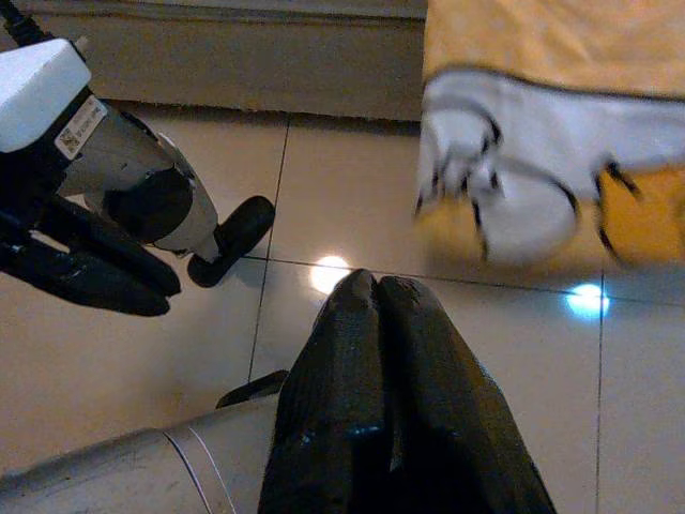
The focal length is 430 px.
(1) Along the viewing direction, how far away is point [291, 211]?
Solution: Roughly 751mm from the viewpoint.
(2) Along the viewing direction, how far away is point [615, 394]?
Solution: Roughly 663mm from the viewpoint.
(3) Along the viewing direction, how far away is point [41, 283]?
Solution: Roughly 186mm from the viewpoint.
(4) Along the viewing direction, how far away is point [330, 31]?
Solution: Roughly 549mm from the viewpoint.
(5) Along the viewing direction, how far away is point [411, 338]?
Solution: Roughly 69mm from the viewpoint.
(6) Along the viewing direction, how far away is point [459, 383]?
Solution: Roughly 63mm from the viewpoint.
